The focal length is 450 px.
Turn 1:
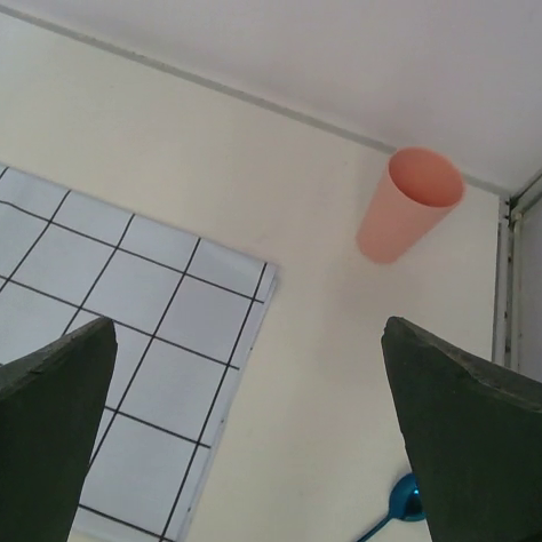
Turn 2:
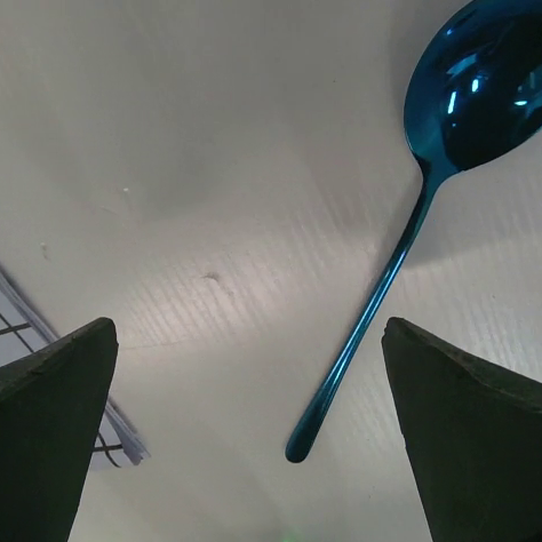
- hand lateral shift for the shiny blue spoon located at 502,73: Right by 6.0 centimetres
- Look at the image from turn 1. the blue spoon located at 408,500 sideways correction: Right by 14.8 centimetres
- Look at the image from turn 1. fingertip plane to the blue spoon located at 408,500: 1.4 centimetres
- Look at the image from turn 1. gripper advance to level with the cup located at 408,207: 25.5 centimetres
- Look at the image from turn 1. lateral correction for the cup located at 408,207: Right
